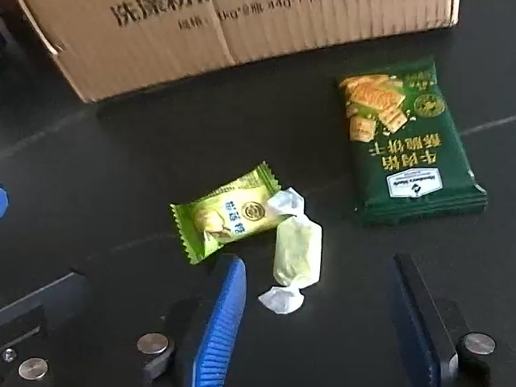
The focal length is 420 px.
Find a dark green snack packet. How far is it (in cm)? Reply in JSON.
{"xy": [411, 167], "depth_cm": 16.3}
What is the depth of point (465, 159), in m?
0.163
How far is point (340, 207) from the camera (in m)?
0.172
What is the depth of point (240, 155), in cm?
19.6
